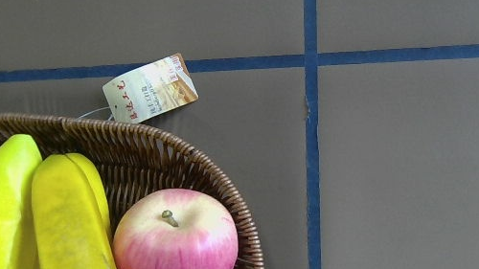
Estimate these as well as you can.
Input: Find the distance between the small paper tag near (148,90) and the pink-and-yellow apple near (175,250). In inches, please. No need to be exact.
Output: The small paper tag near (148,90) and the pink-and-yellow apple near (175,250) sit about 6 in from each other.
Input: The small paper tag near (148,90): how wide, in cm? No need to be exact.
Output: To fit around the small paper tag near (148,90), the fingers should spread 4 cm.
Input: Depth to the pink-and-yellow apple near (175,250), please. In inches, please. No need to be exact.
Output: The pink-and-yellow apple near (175,250) lies at roughly 11 in from the camera.
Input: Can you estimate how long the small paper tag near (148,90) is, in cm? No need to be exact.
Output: In the real world, the longest dimension of the small paper tag near (148,90) is about 7 cm.
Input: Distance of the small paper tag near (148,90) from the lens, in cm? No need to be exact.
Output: From where the picture was taken, the small paper tag near (148,90) is about 36 cm away.
